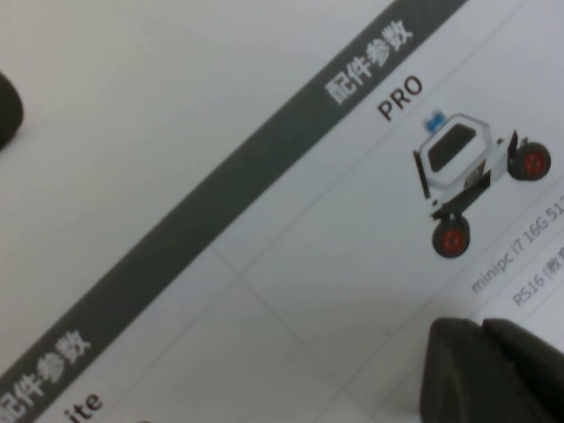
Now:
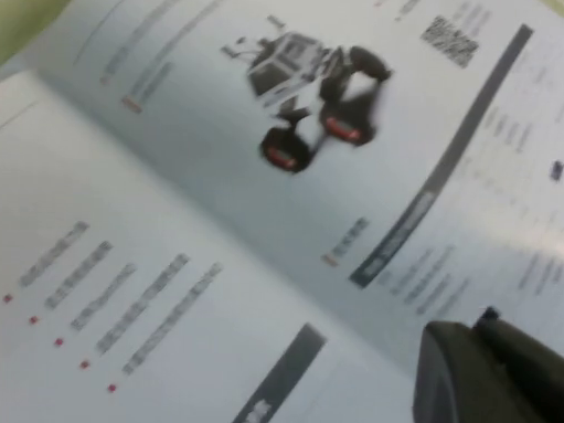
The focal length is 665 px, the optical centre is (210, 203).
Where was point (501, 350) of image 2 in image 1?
on the gripper
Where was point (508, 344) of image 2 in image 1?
on the gripper
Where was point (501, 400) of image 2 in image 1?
on the gripper
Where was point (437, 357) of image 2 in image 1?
on the gripper
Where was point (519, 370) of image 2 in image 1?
on the gripper
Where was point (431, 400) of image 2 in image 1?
on the gripper
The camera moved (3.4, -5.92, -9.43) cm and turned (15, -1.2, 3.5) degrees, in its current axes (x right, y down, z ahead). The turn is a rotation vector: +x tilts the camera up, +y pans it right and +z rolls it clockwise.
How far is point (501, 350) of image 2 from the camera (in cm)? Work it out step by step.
Match in image 1: it moves with the camera, so can't triangulate
Depth by eye ~ 9.7 cm
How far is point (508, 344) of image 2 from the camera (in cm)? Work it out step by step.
Match in image 1: it moves with the camera, so can't triangulate
Depth by eye ~ 9.9 cm
